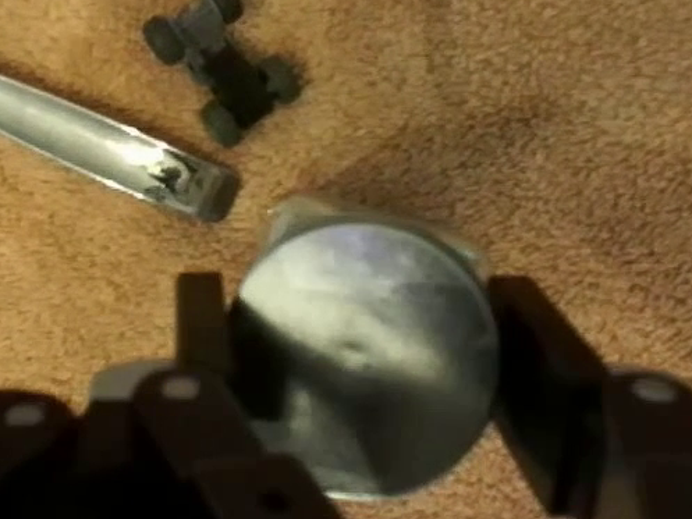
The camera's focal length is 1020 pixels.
Operator: Give the depth of the spot at (671, 24) relative to the camera. Report lengths in millimetres. Roughly is fine. Number only.
Robot: 273
Operator: Which one is deeper in the image, the spot at (607, 89) or the spot at (283, 437)?
Robot: spot at (607, 89)
Operator: The spot at (78, 224) is how far from the spot at (283, 437) in millimetres? Roughly is fine. Number only.
Robot: 138
